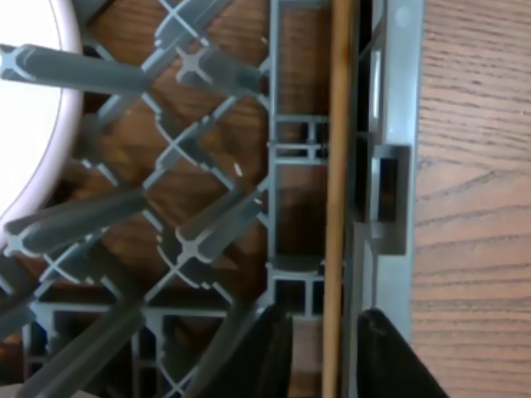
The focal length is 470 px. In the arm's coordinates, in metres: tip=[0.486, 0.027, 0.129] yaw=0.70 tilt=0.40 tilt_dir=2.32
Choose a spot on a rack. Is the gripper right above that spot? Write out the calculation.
Rack: pixel (396, 48)
Going straight down, the gripper lands at: (329, 219)
Offset right in the image: about 0.018 m
Offset up in the image: about 0.062 m
Image right, in the arm's axes = (cos(yaw), sin(yaw)) = (cos(0.70), sin(0.70)) = (0.765, 0.644)
Image up, in the arm's axes = (-sin(yaw), cos(yaw)) = (-0.644, 0.765)
Move = offset right * image right + offset up * image up = 0.018 * (0.765, 0.644) + 0.062 * (-0.644, 0.765) = (-0.026, 0.059) m
New position = tip + move = (0.486, 0.027) + (-0.026, 0.059) = (0.460, 0.086) m
Distance to move = sqrt((-0.026)^2 + 0.059^2) = 0.064 m
Lined up (within 0.02 m)? 0.064 >= 0.02, so no
